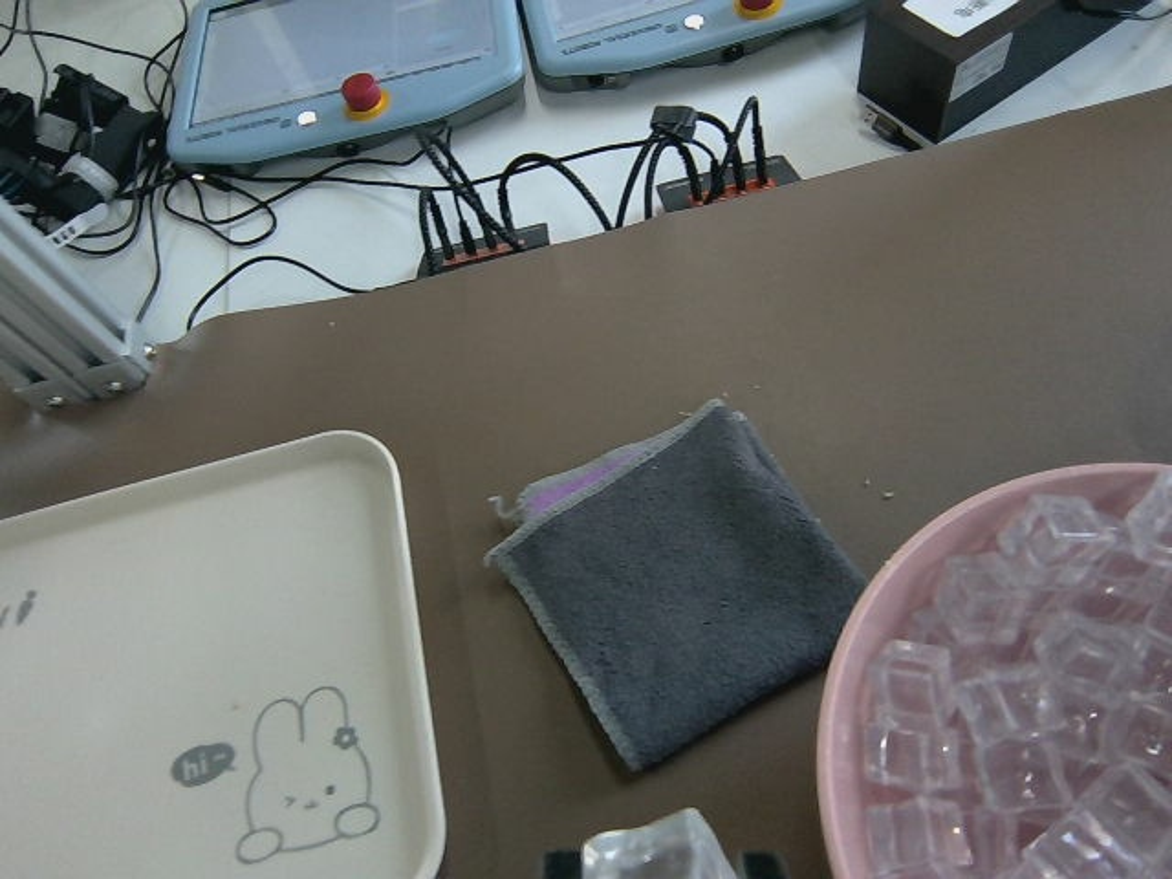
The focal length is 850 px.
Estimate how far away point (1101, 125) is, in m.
0.456
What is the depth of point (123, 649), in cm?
39.2
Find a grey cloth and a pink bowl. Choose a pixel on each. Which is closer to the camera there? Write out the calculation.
Grey cloth: at (682, 577), depth ~ 35.9 cm
Pink bowl: at (1112, 486), depth ~ 26.4 cm
Compare the depths: 26.4 < 35.9
Closer to the camera: pink bowl
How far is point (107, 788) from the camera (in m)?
0.362
